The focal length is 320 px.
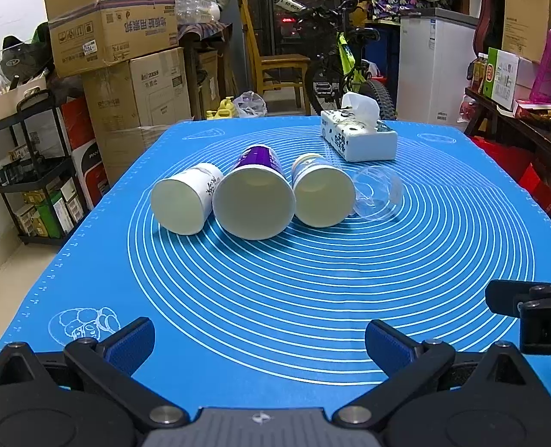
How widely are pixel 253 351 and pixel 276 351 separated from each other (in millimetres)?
17

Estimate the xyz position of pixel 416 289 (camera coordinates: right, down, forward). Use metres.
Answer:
(0.128, 0.058, 0.267)

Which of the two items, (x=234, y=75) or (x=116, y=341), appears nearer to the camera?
(x=116, y=341)

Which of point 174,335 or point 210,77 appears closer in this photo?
point 174,335

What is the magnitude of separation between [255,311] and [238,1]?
2.140m

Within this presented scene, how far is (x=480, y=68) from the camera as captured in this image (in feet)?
3.328

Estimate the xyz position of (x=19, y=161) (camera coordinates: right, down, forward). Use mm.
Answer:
(-940, -251, 896)

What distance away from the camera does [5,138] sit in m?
0.919

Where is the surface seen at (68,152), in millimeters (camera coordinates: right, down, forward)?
(-762, -278, 993)

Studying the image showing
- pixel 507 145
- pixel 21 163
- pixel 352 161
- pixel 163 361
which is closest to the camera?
pixel 163 361

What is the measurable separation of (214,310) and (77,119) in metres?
1.110

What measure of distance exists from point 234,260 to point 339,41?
56.89 inches

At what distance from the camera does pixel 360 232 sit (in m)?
0.338

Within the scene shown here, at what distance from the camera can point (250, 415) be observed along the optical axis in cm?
5.8

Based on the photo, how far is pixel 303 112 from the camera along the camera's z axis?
224.5 centimetres

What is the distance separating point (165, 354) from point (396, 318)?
7.32 inches

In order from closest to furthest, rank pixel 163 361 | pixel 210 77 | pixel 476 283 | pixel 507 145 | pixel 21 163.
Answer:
1. pixel 163 361
2. pixel 476 283
3. pixel 21 163
4. pixel 507 145
5. pixel 210 77

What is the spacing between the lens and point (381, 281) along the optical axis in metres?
0.277

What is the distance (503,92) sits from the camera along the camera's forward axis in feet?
2.854

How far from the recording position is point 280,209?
1.032 ft

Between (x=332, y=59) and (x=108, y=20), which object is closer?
(x=108, y=20)

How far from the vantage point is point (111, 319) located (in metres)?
0.246

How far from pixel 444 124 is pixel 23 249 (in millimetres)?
2054
